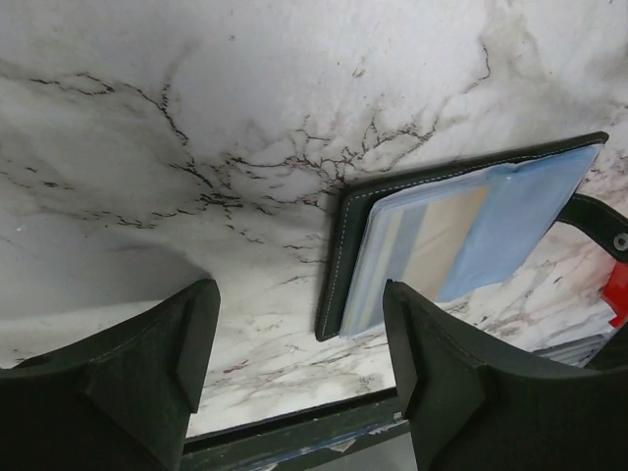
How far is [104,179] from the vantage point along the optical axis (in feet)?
0.338

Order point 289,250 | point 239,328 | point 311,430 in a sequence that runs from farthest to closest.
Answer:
point 311,430 > point 239,328 > point 289,250

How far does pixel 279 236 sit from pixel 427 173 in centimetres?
6.5

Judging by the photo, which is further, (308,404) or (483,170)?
(308,404)

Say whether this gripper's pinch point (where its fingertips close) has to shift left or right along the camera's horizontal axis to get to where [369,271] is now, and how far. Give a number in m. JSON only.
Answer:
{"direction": "right", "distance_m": 0.030}

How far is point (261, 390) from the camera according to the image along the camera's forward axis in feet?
0.776

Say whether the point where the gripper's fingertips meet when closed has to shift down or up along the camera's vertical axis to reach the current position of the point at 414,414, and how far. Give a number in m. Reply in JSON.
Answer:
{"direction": "down", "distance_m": 0.031}

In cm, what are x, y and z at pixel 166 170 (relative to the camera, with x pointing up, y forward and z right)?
(2.0, 10.9, -4.3)

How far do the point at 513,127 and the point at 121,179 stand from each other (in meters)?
0.152

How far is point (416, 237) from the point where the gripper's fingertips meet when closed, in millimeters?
59

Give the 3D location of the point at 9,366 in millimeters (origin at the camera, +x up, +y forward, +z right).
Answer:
(-45, 135, -109)

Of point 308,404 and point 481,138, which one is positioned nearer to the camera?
point 481,138

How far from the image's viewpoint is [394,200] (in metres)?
0.149

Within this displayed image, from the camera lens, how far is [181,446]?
0.110 meters

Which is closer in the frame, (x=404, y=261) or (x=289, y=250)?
(x=289, y=250)

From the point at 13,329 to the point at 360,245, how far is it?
12.5 cm

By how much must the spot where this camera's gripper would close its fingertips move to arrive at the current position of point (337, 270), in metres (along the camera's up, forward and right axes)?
(0.006, 0.019, 0.015)

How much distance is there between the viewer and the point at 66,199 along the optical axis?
103 mm

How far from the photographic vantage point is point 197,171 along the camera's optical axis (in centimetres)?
11.3

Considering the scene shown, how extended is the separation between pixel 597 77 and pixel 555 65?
0.103 ft

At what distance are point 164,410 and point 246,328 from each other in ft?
0.278

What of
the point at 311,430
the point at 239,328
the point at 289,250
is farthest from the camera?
the point at 311,430

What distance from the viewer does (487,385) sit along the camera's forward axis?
63 mm

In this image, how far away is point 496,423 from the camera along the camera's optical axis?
60mm

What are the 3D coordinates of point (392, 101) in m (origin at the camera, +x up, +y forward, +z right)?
(0.046, 0.126, 0.025)

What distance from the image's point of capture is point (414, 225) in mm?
163

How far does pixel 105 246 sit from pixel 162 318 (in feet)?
0.117
